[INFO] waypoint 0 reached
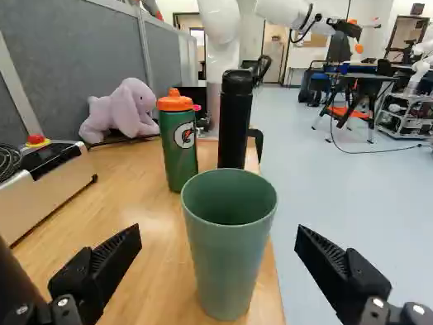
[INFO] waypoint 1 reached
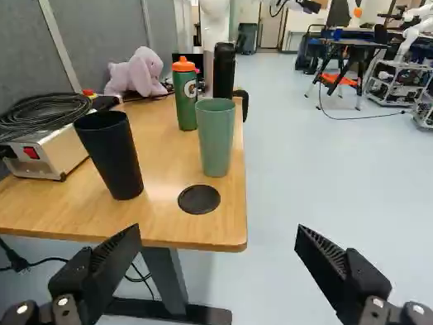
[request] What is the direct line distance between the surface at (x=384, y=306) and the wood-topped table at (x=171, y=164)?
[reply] ~50.1 cm
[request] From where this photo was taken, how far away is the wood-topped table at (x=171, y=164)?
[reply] ~54.2 cm
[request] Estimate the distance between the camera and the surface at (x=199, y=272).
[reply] ~90.4 cm
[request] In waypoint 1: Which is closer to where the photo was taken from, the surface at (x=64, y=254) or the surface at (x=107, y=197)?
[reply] The surface at (x=107, y=197)
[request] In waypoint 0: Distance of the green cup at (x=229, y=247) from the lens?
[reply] ~14.8 cm
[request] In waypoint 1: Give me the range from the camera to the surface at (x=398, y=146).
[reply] ~205.8 cm
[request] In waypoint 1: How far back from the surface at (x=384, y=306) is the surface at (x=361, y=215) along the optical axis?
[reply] ~116.0 cm
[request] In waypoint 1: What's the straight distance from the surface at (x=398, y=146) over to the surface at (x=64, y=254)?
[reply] ~297.6 cm
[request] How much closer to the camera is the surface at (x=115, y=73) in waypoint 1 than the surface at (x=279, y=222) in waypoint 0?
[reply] 39.4 cm
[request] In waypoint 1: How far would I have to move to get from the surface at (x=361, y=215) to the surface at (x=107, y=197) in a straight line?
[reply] ~147.9 cm
